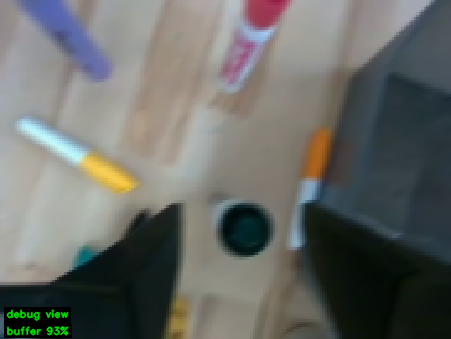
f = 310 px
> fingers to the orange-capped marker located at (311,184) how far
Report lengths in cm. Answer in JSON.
{"answer_cm": 12.1}
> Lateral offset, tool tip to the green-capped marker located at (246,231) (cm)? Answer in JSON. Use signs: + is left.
{"left_cm": 0.2}
